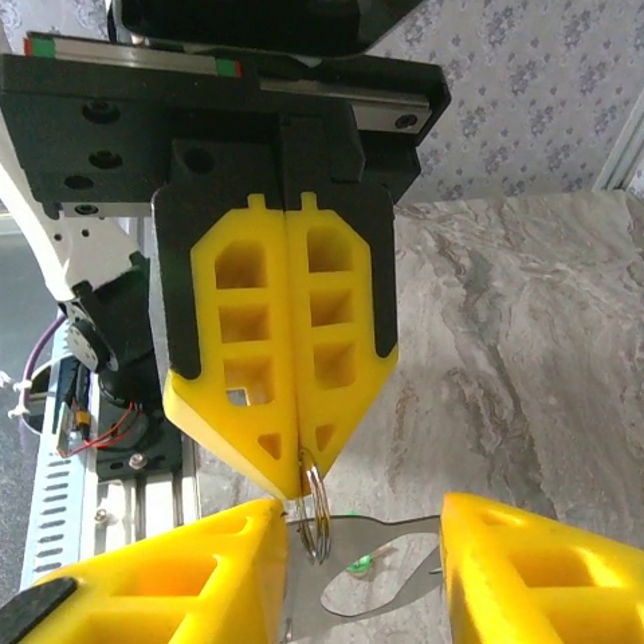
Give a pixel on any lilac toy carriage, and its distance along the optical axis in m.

I don't see any lilac toy carriage in this image.

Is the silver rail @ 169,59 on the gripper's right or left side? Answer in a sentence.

Relative to the end effector, the silver rail @ 169,59 falls on the left.

